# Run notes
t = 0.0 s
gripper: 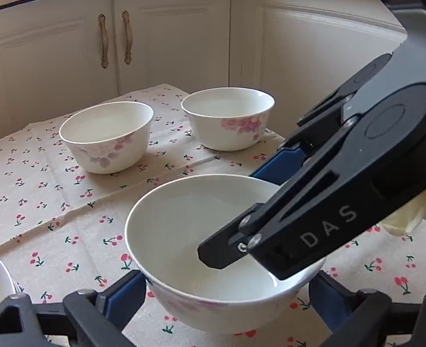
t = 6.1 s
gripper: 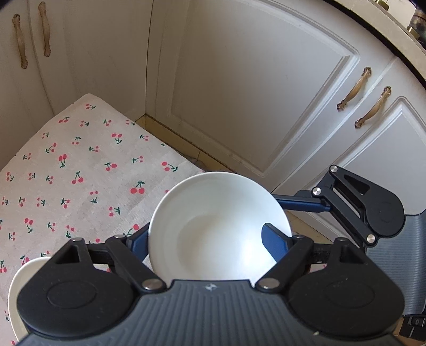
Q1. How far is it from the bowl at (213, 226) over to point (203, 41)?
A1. 0.515 m

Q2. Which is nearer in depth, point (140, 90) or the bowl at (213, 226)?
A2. the bowl at (213, 226)

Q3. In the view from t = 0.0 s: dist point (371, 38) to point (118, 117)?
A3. 0.550 m

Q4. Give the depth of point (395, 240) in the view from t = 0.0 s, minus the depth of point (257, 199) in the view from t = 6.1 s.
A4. 0.079 m

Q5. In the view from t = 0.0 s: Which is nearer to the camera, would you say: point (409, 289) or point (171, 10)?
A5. point (409, 289)

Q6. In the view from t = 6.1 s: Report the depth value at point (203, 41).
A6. 0.457 m

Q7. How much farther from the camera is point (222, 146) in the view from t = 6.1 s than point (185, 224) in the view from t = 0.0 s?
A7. 0.527 m

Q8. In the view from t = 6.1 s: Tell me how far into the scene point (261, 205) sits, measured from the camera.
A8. 0.158 m

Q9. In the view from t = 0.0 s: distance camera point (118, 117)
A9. 0.381 m

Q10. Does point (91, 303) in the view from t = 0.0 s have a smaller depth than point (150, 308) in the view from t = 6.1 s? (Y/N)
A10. N

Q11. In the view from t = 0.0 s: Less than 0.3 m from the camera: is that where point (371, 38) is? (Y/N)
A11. N

